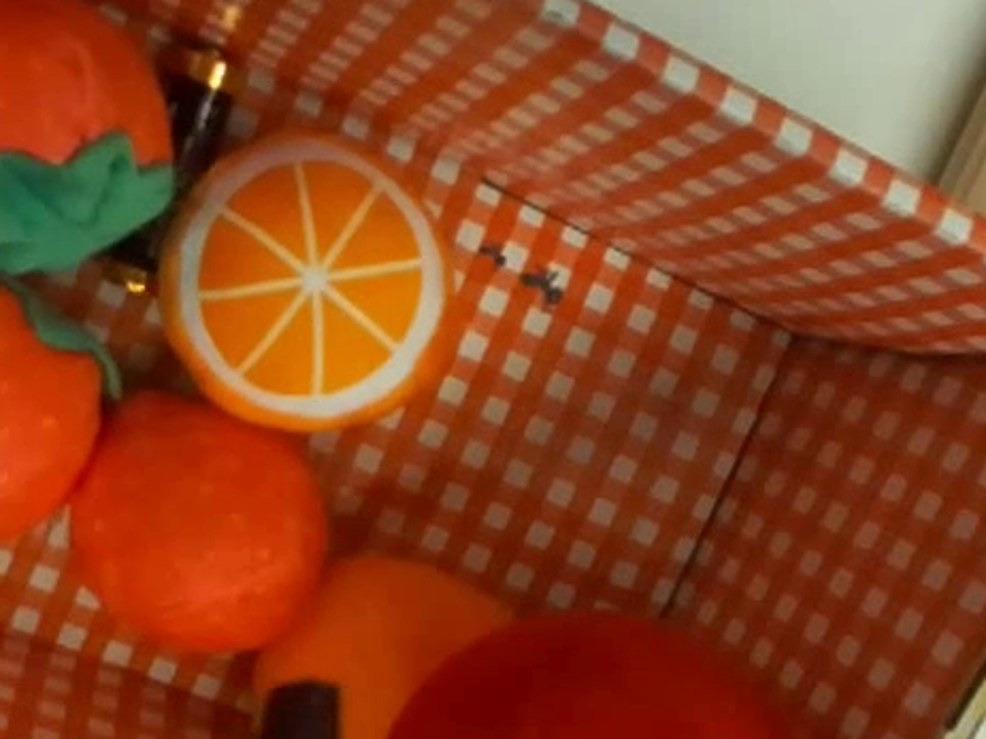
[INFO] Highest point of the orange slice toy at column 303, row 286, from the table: 5.0 cm
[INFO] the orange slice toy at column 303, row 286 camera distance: 28.4 cm
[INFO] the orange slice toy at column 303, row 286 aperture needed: 5.4 cm
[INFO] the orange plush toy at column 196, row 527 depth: 28.8 cm
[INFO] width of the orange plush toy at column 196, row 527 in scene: 4.8 cm
